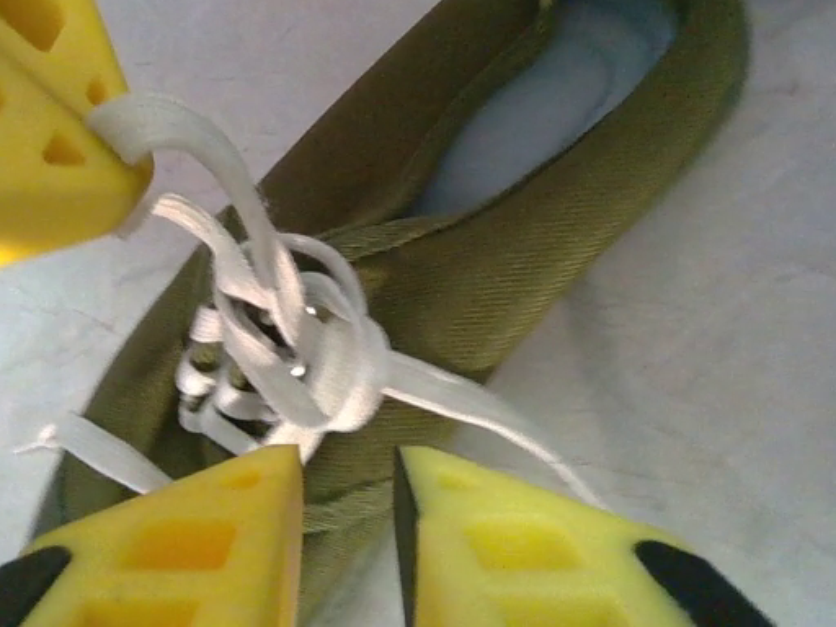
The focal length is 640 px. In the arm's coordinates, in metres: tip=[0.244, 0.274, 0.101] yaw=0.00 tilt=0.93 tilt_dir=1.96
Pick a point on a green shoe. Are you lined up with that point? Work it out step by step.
Green shoe: at (461, 260)
Where the gripper would land if it went straight down: (507, 482)
Offset right in the image ≈ 0.008 m (as if seen from straight overhead; perspective puts the point's pixel left of the landing spot)
Offset up in the image ≈ 0.044 m
Image right, in the arm's axes = (cos(yaw), sin(yaw)) = (cos(0.00), sin(0.00)) = (1.000, 0.000)
Image up, in the arm's axes = (-sin(yaw), cos(yaw)) = (0.000, 1.000)
Move = offset right × image right + offset up × image up = 0.008 × (1.000, 0.000) + 0.044 × (0.000, 1.000) = (0.008, 0.044) m
New position = tip + move = (0.244, 0.274) + (0.008, 0.044) = (0.252, 0.318) m
Distance to move = √(0.008² + 0.044²) = 0.045 m
Lined up (within 0.02 m)? 0.045 ≥ 0.02, so no
